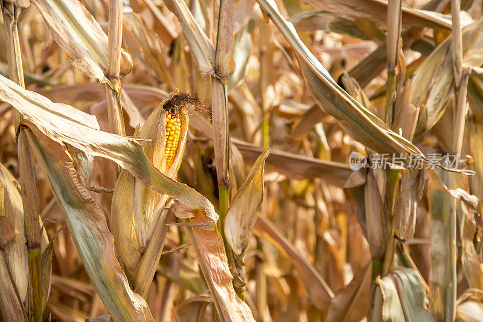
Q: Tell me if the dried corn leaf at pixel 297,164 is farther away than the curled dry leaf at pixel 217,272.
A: Yes
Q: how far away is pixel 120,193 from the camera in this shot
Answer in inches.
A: 30.8
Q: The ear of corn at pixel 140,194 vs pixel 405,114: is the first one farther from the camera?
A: No
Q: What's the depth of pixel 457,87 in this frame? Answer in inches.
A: 37.6
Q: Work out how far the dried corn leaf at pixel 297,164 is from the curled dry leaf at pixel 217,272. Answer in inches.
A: 15.1
